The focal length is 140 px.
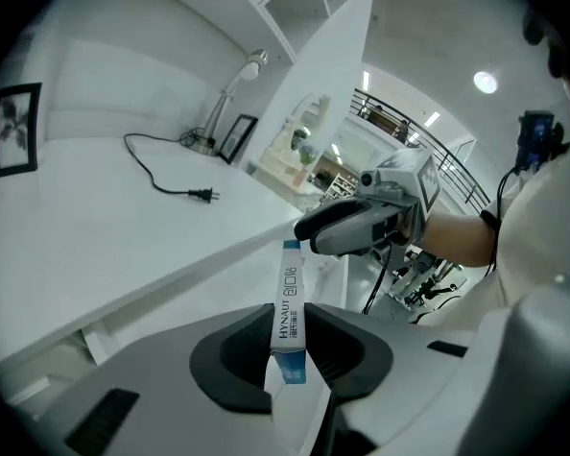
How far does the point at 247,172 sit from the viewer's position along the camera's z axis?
1.019 m

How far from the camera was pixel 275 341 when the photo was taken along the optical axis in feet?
0.245

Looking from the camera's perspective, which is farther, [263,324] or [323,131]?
[323,131]

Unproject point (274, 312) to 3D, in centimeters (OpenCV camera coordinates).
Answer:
(-0.7, 6.0, 9.3)

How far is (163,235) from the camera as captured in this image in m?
0.150

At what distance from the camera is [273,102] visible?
482mm

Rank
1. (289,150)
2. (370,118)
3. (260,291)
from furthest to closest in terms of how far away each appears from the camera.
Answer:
(370,118)
(289,150)
(260,291)

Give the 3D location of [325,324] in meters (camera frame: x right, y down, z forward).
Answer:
(0.023, 0.053, 0.070)

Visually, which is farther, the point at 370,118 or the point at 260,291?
the point at 370,118

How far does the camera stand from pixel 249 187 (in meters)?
0.449

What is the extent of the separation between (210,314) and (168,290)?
0.087 m

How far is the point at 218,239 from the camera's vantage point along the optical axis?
199 millimetres

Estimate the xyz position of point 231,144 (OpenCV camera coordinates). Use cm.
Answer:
(-21.1, -33.2, 51.4)

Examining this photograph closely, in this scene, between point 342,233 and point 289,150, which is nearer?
point 342,233

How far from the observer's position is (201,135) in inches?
18.56

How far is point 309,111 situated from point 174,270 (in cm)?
168.7

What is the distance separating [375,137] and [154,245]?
438.9cm

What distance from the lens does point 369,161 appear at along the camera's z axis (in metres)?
3.464

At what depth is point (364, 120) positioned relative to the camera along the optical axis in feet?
9.643

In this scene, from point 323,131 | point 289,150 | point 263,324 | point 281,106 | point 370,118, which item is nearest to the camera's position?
point 263,324

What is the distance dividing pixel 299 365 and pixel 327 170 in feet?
17.887

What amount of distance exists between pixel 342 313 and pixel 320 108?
1.664 metres

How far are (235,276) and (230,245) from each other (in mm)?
150
